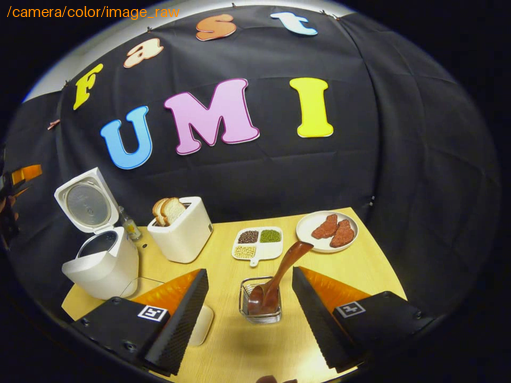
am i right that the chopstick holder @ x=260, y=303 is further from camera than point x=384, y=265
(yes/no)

no

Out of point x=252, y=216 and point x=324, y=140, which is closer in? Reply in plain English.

Point x=324, y=140.

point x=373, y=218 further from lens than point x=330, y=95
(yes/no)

yes

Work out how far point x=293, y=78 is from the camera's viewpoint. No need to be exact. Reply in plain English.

Approximately 51 cm.

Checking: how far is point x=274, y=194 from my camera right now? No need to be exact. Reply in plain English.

Maybe 72 cm.

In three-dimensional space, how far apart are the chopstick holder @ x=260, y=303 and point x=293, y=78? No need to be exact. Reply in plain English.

It's about 79 cm.

